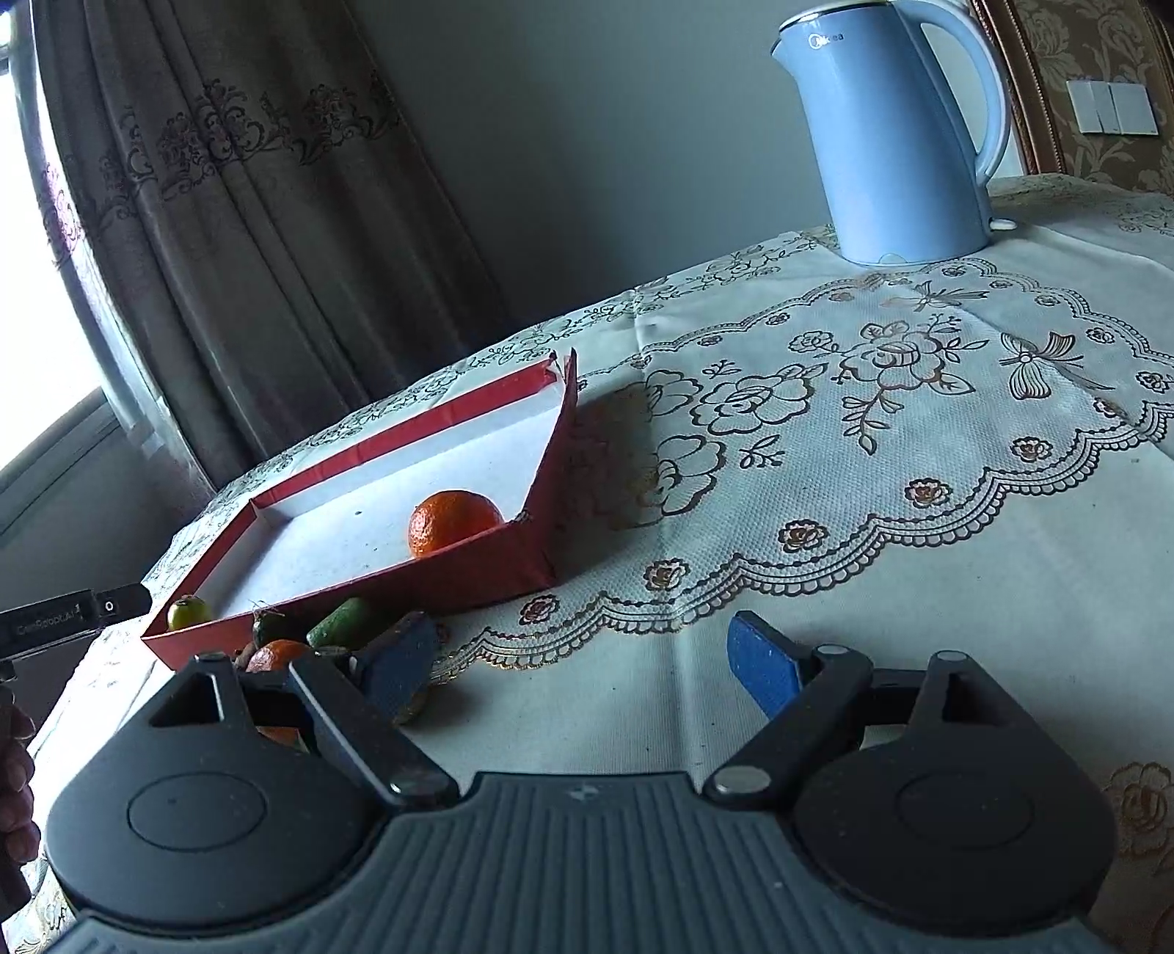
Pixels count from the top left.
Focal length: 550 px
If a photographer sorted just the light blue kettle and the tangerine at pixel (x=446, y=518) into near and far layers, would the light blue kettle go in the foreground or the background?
the background

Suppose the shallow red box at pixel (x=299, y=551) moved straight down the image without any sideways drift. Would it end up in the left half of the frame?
yes

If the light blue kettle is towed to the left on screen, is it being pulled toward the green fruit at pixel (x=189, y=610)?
yes

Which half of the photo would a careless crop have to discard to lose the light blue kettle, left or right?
right

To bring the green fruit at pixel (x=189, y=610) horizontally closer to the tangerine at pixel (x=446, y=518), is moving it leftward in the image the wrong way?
yes

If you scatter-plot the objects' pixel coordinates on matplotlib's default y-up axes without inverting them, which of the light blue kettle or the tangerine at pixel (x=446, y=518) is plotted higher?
the tangerine

